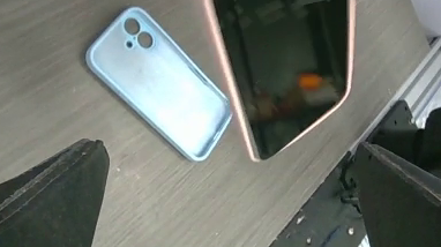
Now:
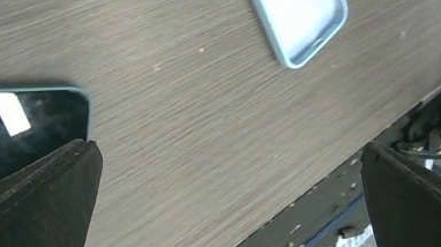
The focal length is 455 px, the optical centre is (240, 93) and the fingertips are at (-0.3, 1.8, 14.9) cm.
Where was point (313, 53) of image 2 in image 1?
[214, 144]
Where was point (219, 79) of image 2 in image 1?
[141, 185]
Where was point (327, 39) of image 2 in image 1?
[223, 130]
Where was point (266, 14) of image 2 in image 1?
[161, 129]
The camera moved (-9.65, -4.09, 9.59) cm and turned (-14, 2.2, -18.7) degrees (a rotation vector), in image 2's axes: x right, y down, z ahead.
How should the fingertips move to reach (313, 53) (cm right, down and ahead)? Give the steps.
Match in image 1: (214, 144)
Lens distortion: small
Without the rotation = (214, 144) rotated by (14, -2.2, 18.7) degrees = (200, 20)
Shift in x = 200 - 313 = -113 px
Pixels from centre = 200 - 240 = -40 px
Depth = (focal length * move right - pixels from centre * move ahead) / shift = (455 * (-9.65) - (-40) * 9.59) / (-113) = (-4390.75 - (-383.6)) / (-113) = -4007.15 / (-113) = 35.5 cm
Right of the camera = (x - centre x) * depth / focal length = (313 - 240) * 35.5 / 455 = 5.7 cm
Down from the camera = (y - centre y) * depth / focal length = (53 - 93) * 35.5 / 455 = -3.1 cm
Offset = (right, down, depth) - fingertips = (5.7, -3.1, 35.5) - (-0.3, 1.8, 14.9) = (6.0, -4.9, 20.6) cm
Between the fingers? no
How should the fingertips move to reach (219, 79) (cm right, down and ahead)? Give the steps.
Match in image 1: (141, 185)
Lens distortion: small
Without the rotation = (141, 185) rotated by (14, -2.2, 18.7) degrees = (118, 36)
Shift in x = 118 - 219 = -101 px
Pixels from centre = 118 - 240 = -122 px
Depth = (focal length * move right - pixels from centre * move ahead) / shift = (455 * (-9.65) - (-122) * 9.59) / (-101) = (-4390.75 - (-1169.98)) / (-101) = -3220.77 / (-101) = 31.9 cm
Right of the camera = (x - centre x) * depth / focal length = (219 - 240) * 31.9 / 455 = -1.5 cm
Down from the camera = (y - centre y) * depth / focal length = (79 - 93) * 31.9 / 455 = -1.0 cm
Offset = (right, down, depth) - fingertips = (-1.5, -1.0, 31.9) - (-0.3, 1.8, 14.9) = (-1.2, -2.8, 17.0) cm
Between the fingers? no
